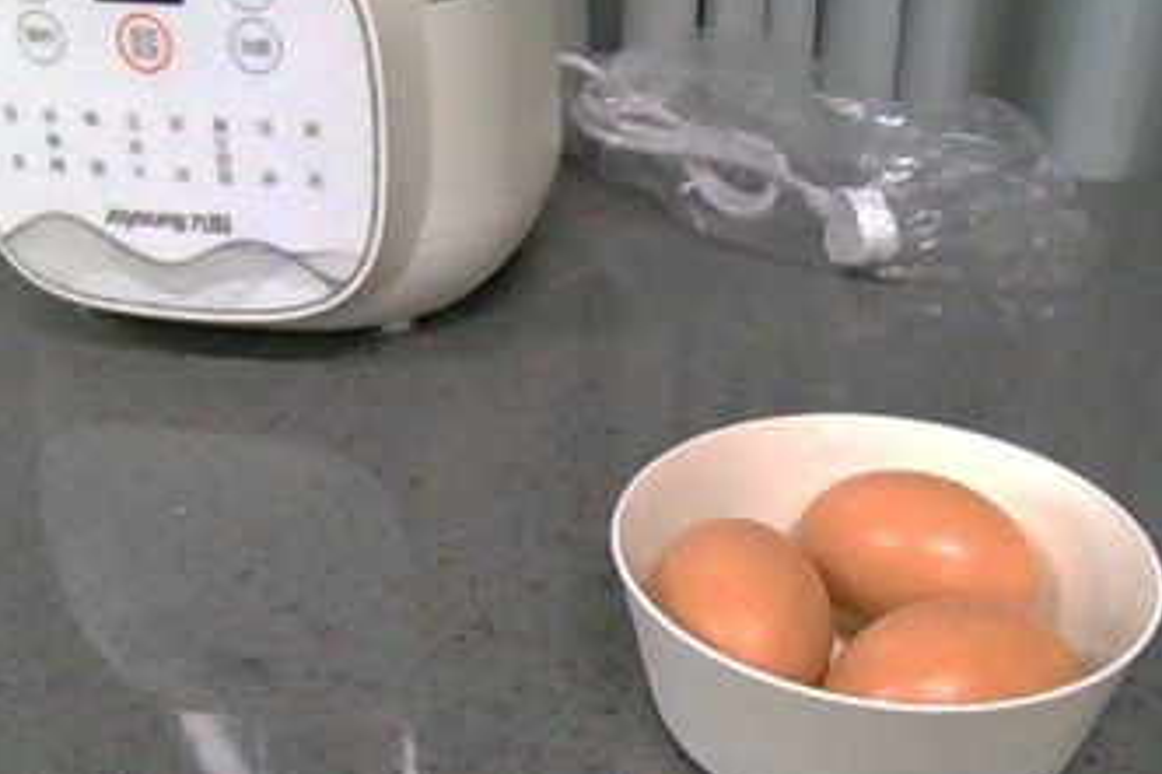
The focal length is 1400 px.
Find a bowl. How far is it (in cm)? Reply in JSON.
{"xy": [834, 761], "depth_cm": 27.3}
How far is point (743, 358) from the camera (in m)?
0.501
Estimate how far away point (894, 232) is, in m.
0.559
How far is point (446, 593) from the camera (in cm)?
37.0
